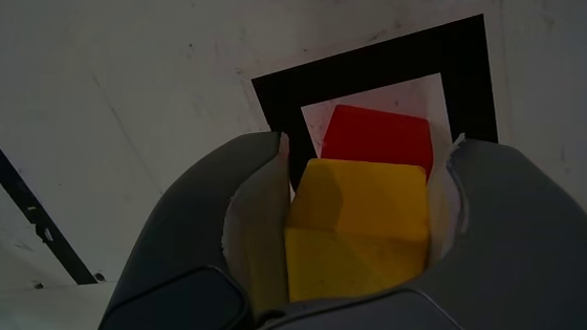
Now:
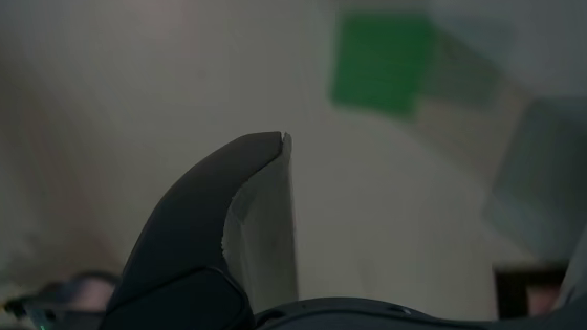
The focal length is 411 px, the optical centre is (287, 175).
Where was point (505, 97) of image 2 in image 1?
out of view
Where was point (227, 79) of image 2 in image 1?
out of view
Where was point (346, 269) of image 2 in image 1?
[91, 100]
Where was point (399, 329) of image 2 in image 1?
on the gripper
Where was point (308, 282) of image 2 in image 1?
[62, 128]
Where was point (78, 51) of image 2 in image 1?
out of view
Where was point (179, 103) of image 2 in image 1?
out of view
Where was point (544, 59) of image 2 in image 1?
out of view
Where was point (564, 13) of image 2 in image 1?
out of view
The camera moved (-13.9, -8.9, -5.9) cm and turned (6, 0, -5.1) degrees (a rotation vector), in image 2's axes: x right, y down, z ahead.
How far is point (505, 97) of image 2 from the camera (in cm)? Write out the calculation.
Match in image 1: out of view, so can't triangulate
Depth by eye ≈ 20.6 cm
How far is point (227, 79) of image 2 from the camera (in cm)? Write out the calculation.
Match in image 1: out of view, so can't triangulate
Depth by eye ≈ 24.2 cm
